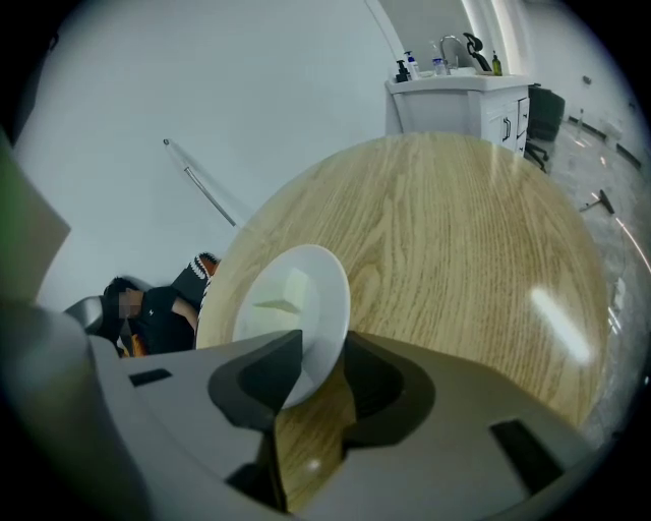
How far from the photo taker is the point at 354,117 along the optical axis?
0.549 m

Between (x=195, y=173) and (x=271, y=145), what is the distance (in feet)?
1.144

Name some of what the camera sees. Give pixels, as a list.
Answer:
- plate (310, 316)

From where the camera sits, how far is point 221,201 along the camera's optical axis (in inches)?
24.15

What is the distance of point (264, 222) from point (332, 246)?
21.3 cm

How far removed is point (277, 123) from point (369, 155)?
49.9 cm

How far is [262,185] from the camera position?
64.1 cm

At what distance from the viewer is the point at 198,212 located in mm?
596

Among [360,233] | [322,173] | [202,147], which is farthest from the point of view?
[202,147]

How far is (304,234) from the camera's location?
0.733 ft

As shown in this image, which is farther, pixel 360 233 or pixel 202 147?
pixel 202 147

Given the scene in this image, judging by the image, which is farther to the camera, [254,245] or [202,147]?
[202,147]

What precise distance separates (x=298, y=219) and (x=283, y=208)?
84 millimetres

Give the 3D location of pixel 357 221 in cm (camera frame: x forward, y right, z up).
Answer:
(18.7, 4.0, 4.8)

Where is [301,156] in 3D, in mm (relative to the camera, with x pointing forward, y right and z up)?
(611, -107, 465)

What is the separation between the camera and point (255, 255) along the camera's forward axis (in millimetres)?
266

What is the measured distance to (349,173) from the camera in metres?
0.260

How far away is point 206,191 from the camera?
1.811 feet
